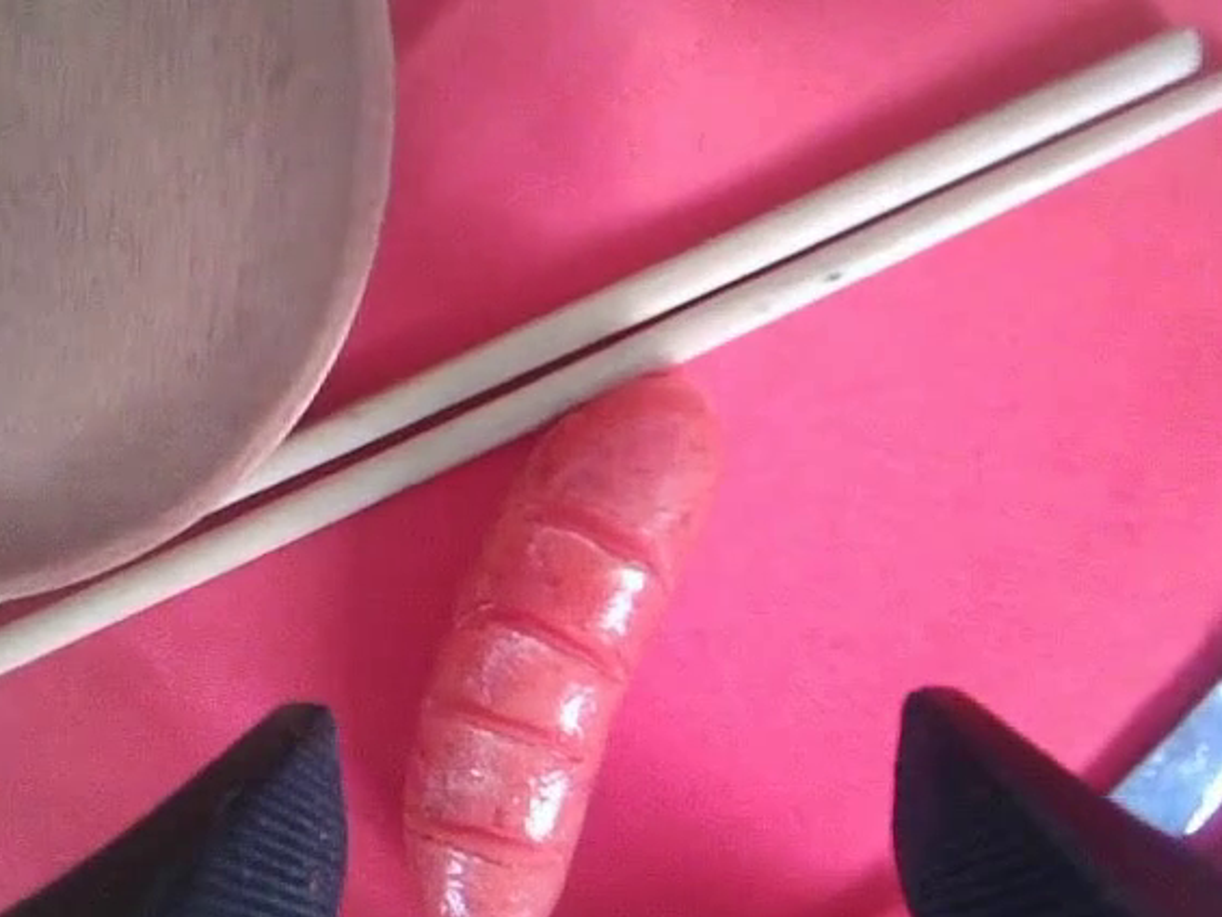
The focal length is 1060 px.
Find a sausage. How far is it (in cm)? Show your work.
Pixel: (543, 649)
Edges: (449, 625), (624, 691)
Size in the image = √((624 - 449)² + (691 - 625)²) = 187 px
Physical size ≈ 2.7 cm
Depth = focal length × physical size / size in the image = 1060 × 2.7 / 187 = 15.3 cm
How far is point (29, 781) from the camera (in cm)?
18.1
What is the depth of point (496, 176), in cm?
15.8
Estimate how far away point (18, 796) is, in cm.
18.2
